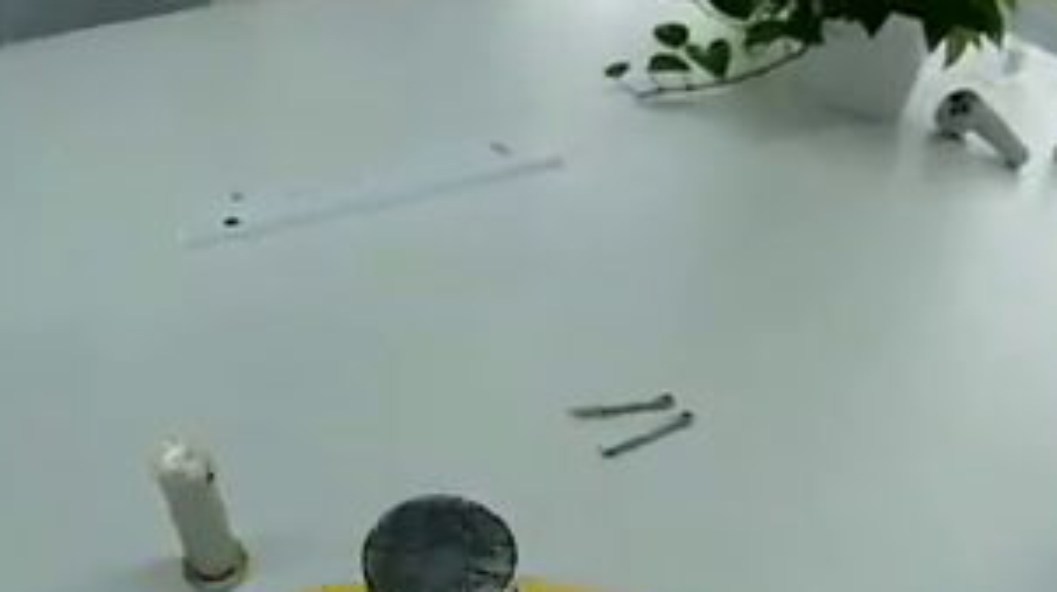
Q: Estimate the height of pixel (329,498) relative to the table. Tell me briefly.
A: Its height is 0.0 cm.
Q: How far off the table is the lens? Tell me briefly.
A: The camera is at 25.0 cm.
